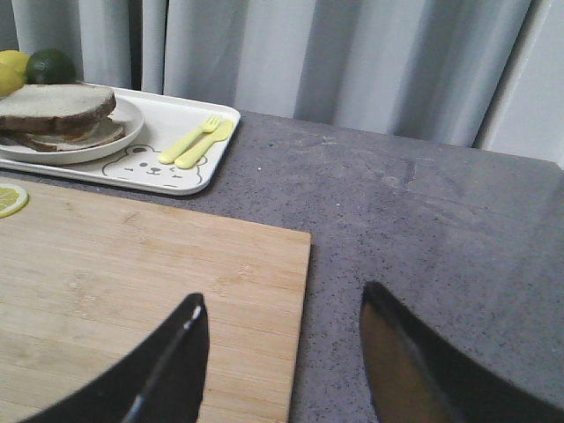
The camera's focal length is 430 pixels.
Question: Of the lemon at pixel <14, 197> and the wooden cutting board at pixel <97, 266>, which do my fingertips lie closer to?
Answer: The wooden cutting board

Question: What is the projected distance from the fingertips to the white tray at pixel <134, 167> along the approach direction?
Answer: 402 mm

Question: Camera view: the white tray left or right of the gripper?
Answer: Left

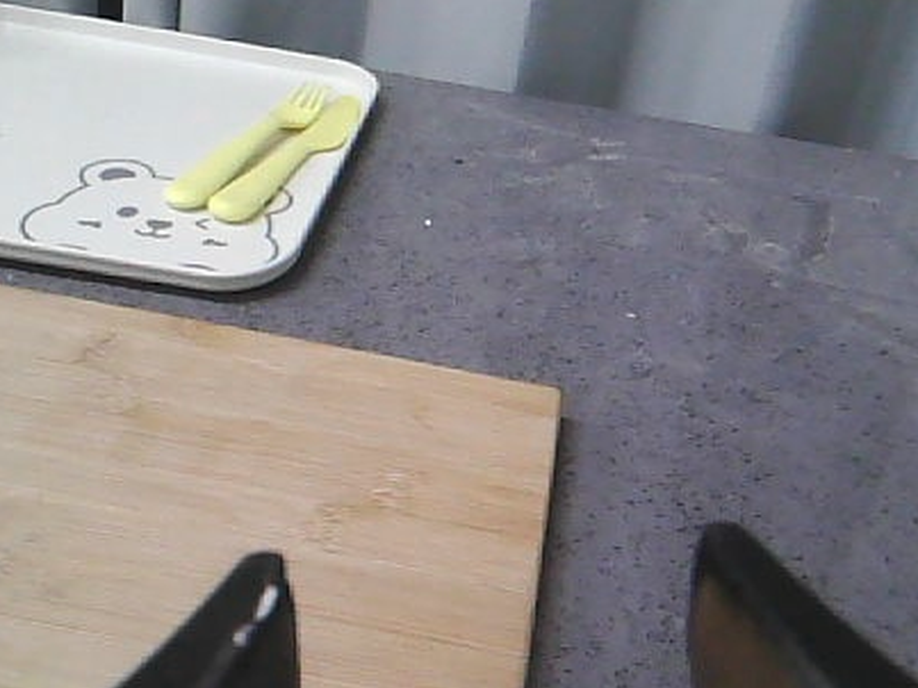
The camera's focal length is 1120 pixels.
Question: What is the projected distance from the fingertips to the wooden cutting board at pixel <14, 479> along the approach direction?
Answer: 216 mm

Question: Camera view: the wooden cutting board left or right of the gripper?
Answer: Left

